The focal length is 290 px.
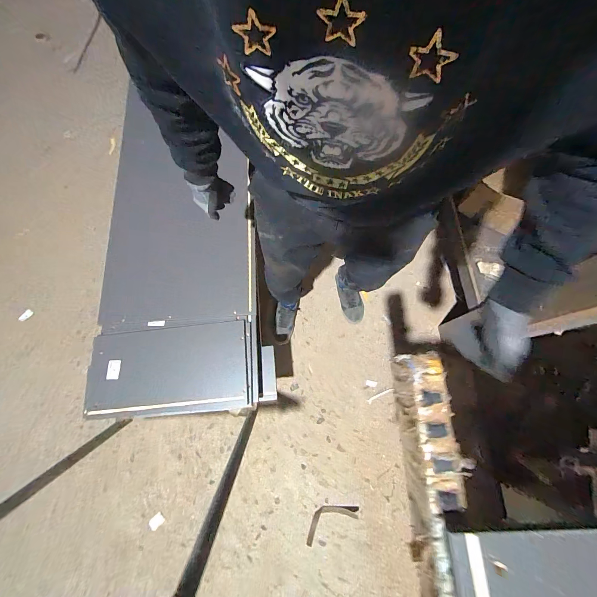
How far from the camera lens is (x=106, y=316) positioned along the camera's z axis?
105.2cm

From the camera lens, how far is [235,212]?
3.549 ft

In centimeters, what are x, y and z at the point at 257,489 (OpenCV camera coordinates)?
(-17.1, 79.9, 120.0)

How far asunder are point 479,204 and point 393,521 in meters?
1.233

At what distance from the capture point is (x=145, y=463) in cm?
126.3

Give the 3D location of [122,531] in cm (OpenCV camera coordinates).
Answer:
(-74.8, 99.1, 121.5)

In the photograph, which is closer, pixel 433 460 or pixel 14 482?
pixel 433 460

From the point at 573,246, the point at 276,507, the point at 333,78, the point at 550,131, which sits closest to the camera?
the point at 333,78

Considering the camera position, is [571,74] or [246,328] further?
[246,328]

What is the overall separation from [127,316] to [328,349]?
848 millimetres

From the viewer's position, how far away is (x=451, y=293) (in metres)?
1.339

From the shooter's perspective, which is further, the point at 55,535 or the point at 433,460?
the point at 55,535

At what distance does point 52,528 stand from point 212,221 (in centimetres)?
144.0

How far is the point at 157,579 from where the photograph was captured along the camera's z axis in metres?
1.056

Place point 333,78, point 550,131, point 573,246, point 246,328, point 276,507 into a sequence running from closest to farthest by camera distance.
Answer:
point 333,78 < point 550,131 < point 573,246 < point 246,328 < point 276,507

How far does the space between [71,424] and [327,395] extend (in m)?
1.196

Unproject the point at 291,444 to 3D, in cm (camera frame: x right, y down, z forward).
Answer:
(-3.0, 63.1, 123.5)

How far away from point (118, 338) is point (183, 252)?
1.269ft

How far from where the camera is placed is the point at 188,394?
3.123ft

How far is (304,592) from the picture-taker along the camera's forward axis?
109.3cm

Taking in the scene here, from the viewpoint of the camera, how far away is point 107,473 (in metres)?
1.251

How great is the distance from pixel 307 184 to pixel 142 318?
3.064 ft

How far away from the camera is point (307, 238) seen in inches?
25.03
